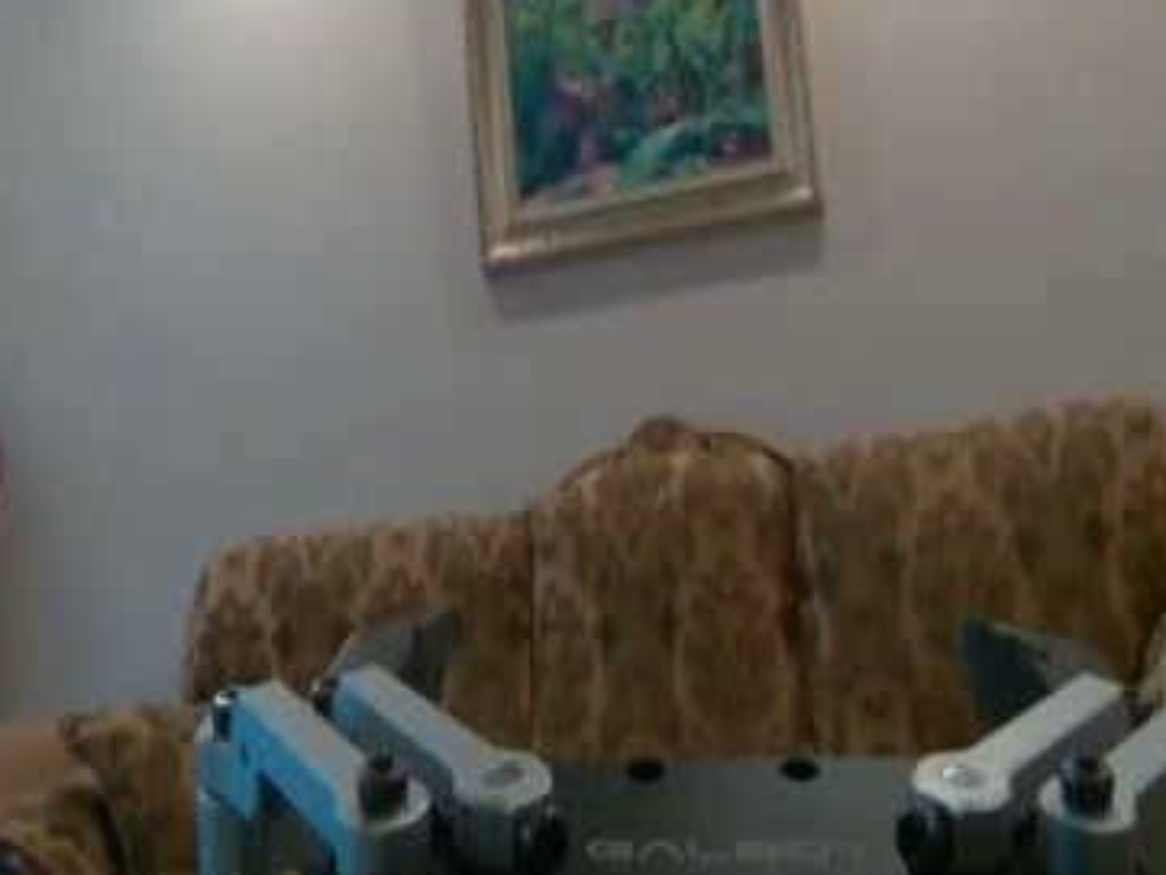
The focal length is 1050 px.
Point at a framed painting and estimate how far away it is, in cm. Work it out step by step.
Pixel: (641, 59)
Endpoints: (470, 77), (804, 36)
Apparent size = √((804 − 470)² + (77 − 36)²) = 337 px
True size ≈ 79.2 cm
Depth = focal length × true size ÷ apparent size = 1050 × 79.2 ÷ 337 = 246.8 cm
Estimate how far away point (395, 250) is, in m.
2.524
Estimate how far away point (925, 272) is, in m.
2.334
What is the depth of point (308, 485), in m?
2.484
